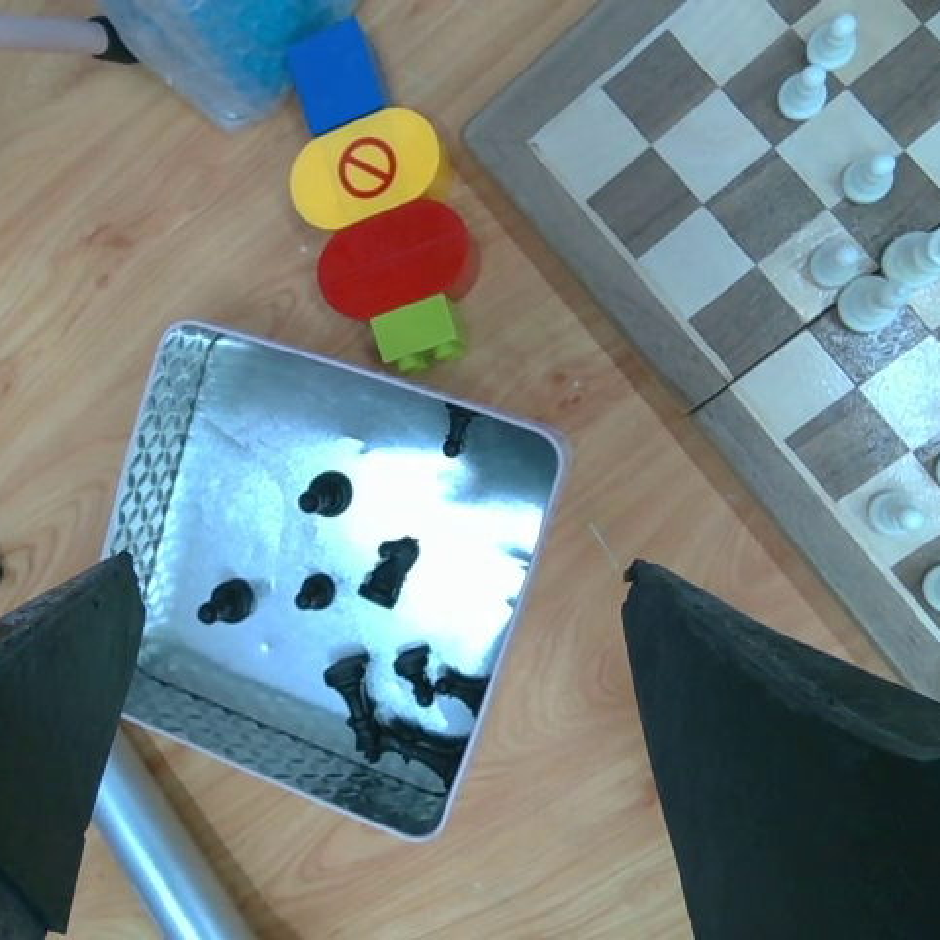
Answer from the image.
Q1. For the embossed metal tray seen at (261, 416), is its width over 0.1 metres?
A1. yep

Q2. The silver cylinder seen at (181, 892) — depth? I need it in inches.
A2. 15.0 inches or so.

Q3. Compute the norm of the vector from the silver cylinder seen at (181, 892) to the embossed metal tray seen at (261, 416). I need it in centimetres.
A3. Somewhere around 21.8 centimetres.

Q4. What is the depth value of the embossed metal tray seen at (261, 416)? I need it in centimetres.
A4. Around 38.6 centimetres.

